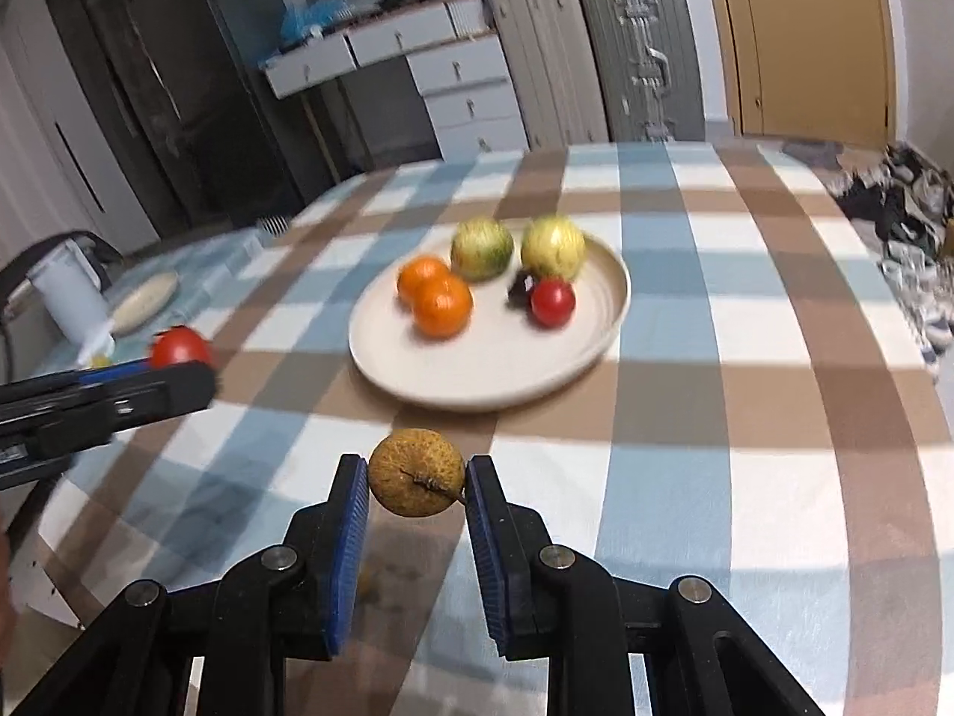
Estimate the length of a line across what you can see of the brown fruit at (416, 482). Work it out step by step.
Real size: about 2.7 cm
Edges: (416, 428), (416, 518)
Size in the image = 518 - 428 = 90 px
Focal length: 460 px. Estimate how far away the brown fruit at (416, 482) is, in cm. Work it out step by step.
Depth = focal length * real size / size in the image = 460 * 2.7 / 90 = 13.8 cm
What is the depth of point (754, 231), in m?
0.32
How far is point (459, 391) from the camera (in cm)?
29.3
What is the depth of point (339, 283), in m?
0.47
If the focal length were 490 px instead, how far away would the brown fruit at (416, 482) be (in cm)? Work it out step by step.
Depth = focal length * real size / size in the image = 490 * 2.7 / 90 = 14.7 cm
